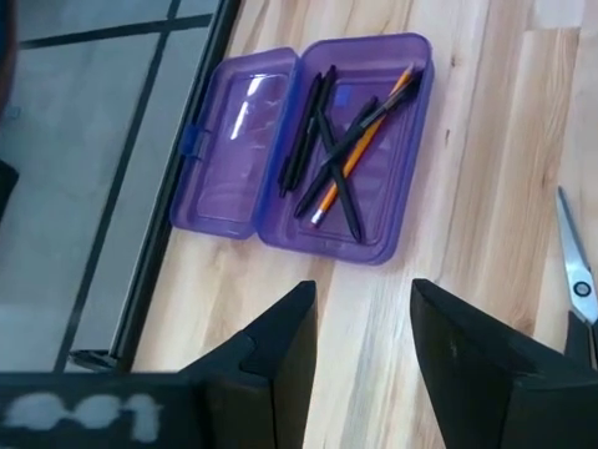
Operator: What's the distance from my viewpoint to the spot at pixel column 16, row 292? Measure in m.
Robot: ~2.168 m
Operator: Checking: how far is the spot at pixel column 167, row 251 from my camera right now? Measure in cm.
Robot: ~49.7 cm
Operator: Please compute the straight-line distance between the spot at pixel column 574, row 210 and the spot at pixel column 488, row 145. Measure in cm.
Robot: ~8.7 cm
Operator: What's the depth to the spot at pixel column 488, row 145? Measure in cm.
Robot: ~33.8 cm
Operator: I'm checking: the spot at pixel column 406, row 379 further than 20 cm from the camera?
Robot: yep
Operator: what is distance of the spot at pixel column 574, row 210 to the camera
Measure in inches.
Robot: ~11.5 in
